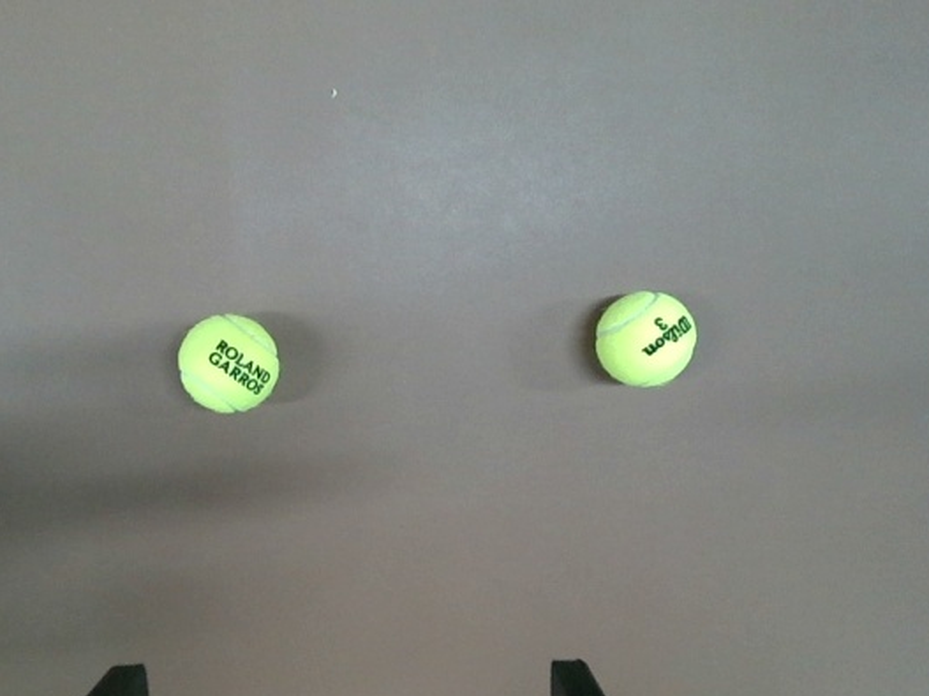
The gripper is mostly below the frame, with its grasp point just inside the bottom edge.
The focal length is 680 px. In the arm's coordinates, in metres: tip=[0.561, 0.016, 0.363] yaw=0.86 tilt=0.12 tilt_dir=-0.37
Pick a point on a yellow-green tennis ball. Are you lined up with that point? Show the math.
Yellow-green tennis ball: pixel (647, 333)
Going straight down, the gripper lands at: (355, 393)
Gap right in the image ≈ 0.199 m
Gap up in the image ≈ 0.048 m
Image right, in the arm's axes = (cos(yaw), sin(yaw)) = (cos(0.86), sin(0.86)) = (0.652, 0.758)
Image up, in the arm's axes = (-sin(yaw), cos(yaw)) = (-0.758, 0.652)
Move = gap right * image right + gap up * image up = 0.199 * (0.652, 0.758) + 0.048 * (-0.758, 0.652) = (0.093, 0.182) m
New position = tip + move = (0.561, 0.016) + (0.093, 0.182) = (0.654, 0.198) m
Length of the move = sqrt(0.093^2 + 0.182^2) = 0.204 m
Lined up (within 0.02 m)? 0.204 >= 0.02, so no
